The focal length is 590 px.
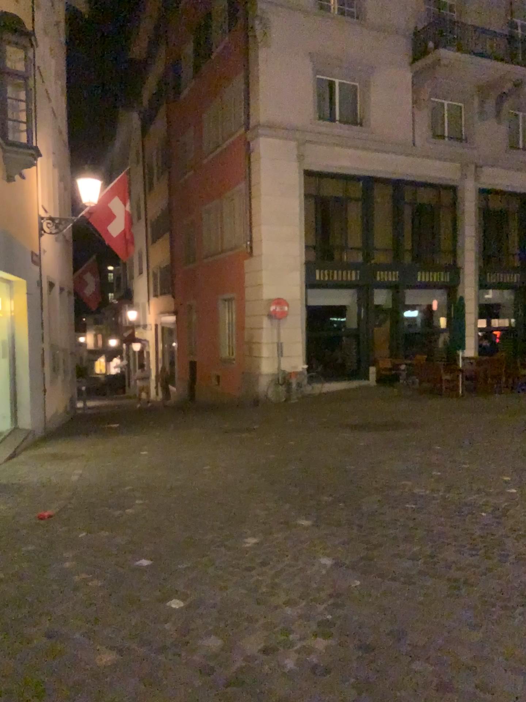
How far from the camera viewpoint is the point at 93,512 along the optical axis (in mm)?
4922

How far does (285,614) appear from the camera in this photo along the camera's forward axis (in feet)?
10.2

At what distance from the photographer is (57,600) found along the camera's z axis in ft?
11.0

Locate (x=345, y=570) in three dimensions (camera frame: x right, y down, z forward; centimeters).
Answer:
(52, 141, 365)

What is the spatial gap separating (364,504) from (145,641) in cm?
255

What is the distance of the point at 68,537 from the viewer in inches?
171

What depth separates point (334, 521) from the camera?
459 centimetres

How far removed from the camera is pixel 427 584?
343 centimetres

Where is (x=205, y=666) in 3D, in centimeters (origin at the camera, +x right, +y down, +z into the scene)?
(-26, 147, 266)

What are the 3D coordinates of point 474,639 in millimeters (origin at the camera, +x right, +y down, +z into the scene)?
(1024, 1426, 2828)

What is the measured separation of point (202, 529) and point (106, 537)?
0.71m

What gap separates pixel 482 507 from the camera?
479 centimetres

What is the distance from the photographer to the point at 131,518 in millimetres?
4766

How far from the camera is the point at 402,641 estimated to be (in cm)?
283
